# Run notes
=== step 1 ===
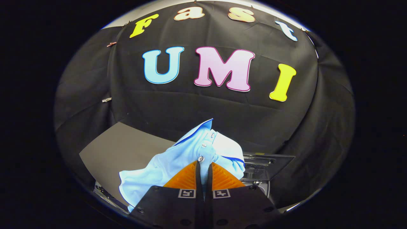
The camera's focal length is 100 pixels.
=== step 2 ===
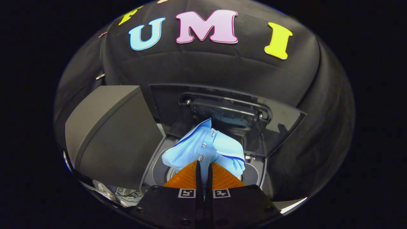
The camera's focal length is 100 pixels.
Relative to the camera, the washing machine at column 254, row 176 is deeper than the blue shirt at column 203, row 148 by 10.0 cm.
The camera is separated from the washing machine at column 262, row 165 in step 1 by 30.1 cm.
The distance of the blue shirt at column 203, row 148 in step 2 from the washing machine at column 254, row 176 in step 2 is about 24.6 cm.
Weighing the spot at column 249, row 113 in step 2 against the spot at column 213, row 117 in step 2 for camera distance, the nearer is the spot at column 249, row 113 in step 2.
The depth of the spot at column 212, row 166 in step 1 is 12.2 cm.
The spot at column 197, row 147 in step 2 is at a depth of 16.1 cm.
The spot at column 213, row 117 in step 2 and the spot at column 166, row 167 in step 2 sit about 25.9 cm from each other.
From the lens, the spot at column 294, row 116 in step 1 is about 64.3 cm away.
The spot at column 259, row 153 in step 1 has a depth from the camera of 28.4 cm.
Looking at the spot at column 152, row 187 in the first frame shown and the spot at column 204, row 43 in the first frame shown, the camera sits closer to the spot at column 152, row 187 in the first frame shown.
